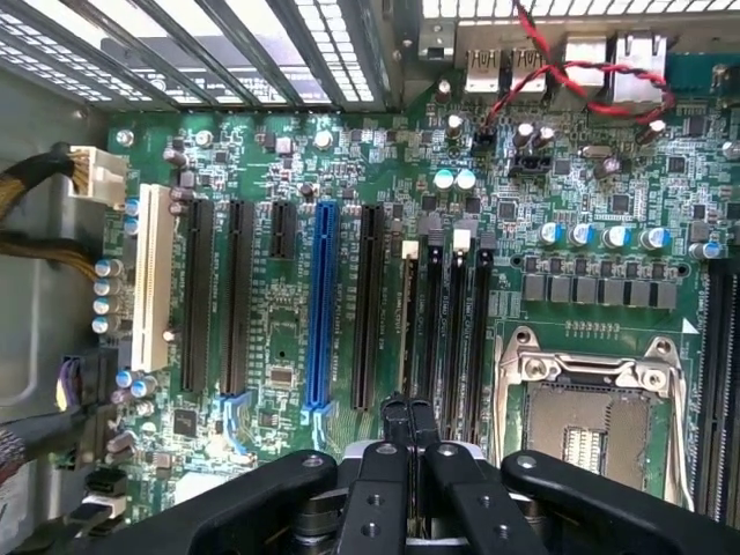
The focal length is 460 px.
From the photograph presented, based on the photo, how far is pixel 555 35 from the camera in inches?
6.53

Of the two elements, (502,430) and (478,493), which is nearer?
(478,493)

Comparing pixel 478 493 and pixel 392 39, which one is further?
pixel 392 39

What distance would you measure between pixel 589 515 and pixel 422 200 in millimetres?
142

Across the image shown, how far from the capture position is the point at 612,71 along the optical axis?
163 millimetres

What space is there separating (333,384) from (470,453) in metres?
0.108

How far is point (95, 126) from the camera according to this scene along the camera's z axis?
223mm

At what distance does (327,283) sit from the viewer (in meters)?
0.201

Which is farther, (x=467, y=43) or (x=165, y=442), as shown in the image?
(x=165, y=442)

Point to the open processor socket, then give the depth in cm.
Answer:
(590, 416), 19.1 cm

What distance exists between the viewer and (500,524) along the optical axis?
7.6 centimetres

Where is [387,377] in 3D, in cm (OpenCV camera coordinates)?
(0.8, 4.3, 20.5)

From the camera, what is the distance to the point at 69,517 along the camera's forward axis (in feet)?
0.690

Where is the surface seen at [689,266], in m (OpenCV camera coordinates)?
(0.133, -0.007, 0.186)

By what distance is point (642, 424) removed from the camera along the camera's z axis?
0.616 feet

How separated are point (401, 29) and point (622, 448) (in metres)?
0.191

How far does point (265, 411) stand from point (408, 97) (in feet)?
0.522

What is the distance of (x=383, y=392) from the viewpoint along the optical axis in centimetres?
20.6
